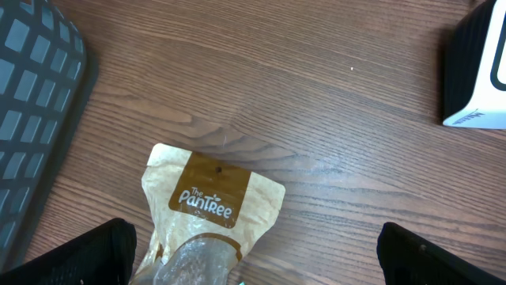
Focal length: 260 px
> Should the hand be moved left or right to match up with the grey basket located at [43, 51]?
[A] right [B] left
B
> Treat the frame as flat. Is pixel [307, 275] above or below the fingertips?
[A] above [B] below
B
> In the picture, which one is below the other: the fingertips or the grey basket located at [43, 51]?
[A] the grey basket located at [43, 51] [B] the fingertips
B
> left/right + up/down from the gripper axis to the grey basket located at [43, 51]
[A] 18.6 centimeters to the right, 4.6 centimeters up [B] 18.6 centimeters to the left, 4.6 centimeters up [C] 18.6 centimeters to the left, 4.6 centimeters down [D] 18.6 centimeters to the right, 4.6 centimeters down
B
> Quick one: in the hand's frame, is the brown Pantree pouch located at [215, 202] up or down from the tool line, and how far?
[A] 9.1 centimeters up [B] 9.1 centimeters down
B
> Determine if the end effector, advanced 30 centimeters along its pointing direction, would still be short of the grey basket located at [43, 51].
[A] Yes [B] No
B
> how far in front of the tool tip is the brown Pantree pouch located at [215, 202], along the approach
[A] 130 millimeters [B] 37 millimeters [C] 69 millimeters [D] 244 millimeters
A
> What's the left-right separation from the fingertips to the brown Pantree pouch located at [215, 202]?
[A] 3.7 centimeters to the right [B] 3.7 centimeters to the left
B
